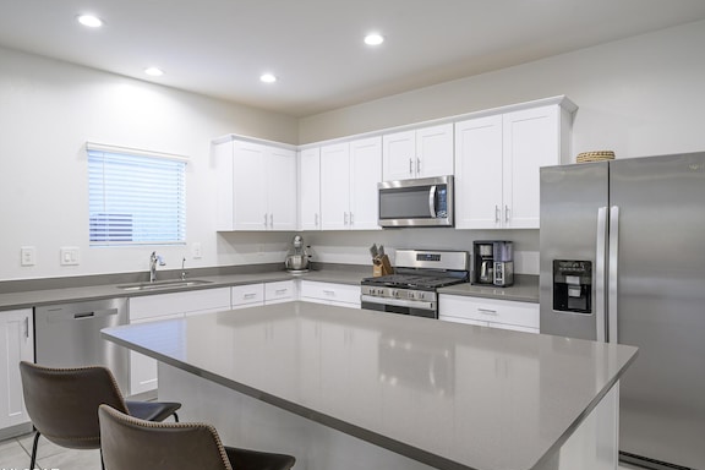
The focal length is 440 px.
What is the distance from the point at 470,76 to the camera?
388cm

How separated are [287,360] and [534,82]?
124 inches

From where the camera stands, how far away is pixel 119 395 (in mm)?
1434

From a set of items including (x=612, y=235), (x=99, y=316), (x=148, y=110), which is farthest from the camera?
(x=148, y=110)

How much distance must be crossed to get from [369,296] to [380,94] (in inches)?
79.7

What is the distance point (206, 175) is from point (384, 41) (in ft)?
7.23

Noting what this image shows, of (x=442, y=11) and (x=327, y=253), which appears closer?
(x=442, y=11)

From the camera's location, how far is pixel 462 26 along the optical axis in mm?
2901

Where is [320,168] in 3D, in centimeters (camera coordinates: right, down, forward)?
(-34, -70, 461)

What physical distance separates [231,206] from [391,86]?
6.22 feet

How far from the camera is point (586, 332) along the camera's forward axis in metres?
2.64

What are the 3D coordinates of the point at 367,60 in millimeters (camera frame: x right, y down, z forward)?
(119, -1375, 3487)

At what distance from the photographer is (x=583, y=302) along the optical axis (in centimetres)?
269

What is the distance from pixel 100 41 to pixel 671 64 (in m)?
3.88

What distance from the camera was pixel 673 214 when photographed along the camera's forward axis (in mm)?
2383

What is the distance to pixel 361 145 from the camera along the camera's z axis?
4.25 metres

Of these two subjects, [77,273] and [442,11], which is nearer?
[442,11]

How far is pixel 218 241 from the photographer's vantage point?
444cm

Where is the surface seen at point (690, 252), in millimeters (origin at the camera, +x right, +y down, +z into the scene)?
(1767, 93, 2340)

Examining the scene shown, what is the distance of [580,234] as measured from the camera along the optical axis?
105 inches

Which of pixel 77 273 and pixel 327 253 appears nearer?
pixel 77 273

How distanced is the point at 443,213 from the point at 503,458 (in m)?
2.96

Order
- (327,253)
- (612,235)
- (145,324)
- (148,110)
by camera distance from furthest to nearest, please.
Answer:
(327,253), (148,110), (612,235), (145,324)
